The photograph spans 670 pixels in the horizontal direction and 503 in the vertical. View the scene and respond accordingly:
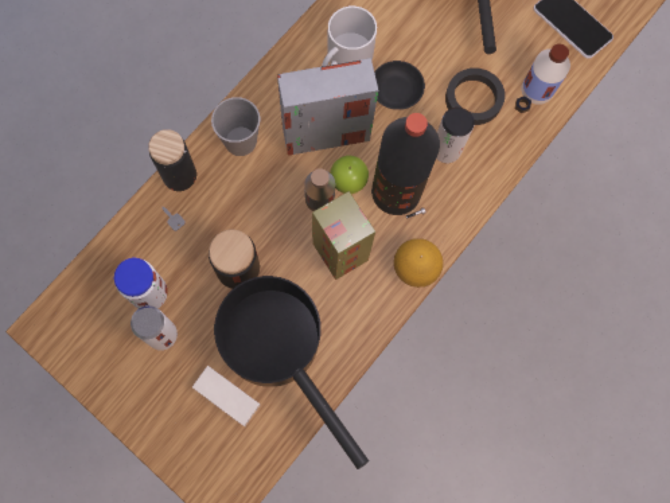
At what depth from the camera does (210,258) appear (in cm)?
130.4

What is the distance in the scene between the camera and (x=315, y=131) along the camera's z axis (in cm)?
139.3

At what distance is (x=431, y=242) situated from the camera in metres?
1.387

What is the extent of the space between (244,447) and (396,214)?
1.544 ft

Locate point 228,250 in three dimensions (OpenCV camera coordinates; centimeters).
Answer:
(-17.1, -0.1, 130.7)

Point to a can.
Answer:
(454,133)

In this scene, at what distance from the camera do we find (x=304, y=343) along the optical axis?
1394mm

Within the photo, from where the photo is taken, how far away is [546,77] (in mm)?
1417

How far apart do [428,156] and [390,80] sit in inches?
13.63

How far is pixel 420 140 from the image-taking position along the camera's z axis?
1.191 metres

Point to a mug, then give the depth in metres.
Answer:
(350,34), 1.540 metres

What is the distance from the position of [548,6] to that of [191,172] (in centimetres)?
74.4

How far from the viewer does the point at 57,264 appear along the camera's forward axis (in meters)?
2.286

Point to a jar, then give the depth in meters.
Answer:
(172, 160), 1.316 meters

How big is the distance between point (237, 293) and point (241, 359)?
116 mm

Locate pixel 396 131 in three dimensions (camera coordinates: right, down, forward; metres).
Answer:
(0.090, -0.177, 1.210)

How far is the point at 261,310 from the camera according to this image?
1.406 metres
